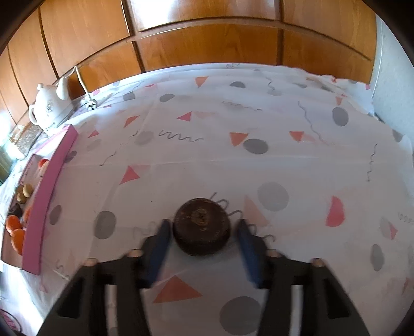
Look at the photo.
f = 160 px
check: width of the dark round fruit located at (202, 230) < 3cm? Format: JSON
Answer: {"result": false}
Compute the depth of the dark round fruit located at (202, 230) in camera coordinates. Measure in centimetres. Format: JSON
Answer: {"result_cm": 10.3}
